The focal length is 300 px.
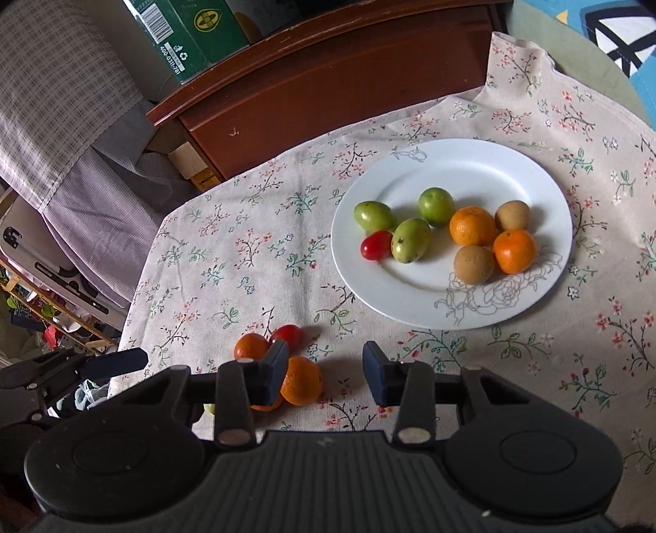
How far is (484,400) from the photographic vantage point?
64mm

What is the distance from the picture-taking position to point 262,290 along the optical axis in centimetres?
28.4

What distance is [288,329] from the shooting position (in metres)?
0.23

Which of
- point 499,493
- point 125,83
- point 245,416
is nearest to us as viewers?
point 499,493

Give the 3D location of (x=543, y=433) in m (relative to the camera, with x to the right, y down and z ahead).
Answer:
(0.048, 0.035, 0.047)

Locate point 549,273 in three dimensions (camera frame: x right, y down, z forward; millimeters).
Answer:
(153, -1, 166)

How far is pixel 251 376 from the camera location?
99 mm

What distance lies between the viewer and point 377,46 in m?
0.28

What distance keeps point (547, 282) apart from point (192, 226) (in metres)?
0.44

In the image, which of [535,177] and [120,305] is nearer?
[535,177]

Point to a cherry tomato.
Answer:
(286,334)

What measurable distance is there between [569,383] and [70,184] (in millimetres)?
781

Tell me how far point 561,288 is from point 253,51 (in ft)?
1.23

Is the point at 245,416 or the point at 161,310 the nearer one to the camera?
the point at 245,416

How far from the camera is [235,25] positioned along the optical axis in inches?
9.68

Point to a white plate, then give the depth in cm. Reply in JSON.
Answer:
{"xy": [369, 287], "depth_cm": 22.4}

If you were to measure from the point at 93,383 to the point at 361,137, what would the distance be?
0.82 m

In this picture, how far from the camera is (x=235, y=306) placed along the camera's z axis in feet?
0.95

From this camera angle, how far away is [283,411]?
20.5cm
